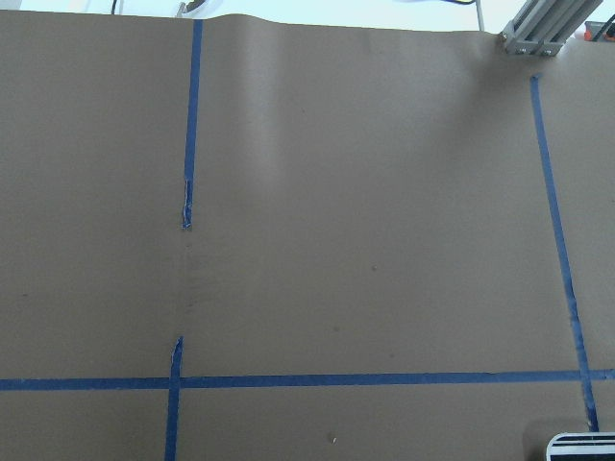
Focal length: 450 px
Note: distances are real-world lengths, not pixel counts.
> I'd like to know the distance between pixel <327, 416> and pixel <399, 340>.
0.100 m.
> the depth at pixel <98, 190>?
0.455 m.
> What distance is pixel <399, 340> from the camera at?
0.441 m.
